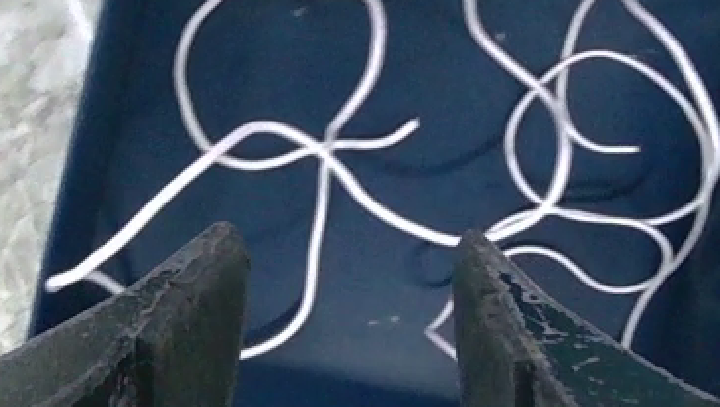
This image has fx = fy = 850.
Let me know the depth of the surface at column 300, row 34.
0.260 m
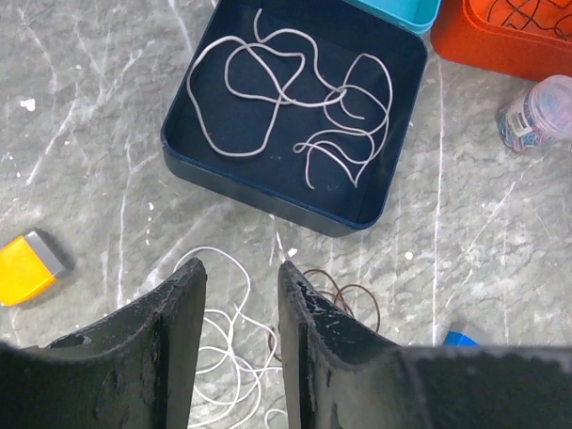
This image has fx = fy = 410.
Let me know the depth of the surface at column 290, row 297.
0.104 m
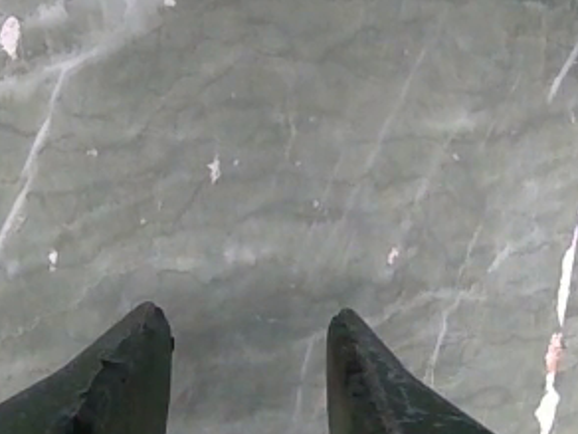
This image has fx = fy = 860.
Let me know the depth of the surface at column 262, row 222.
0.188 m
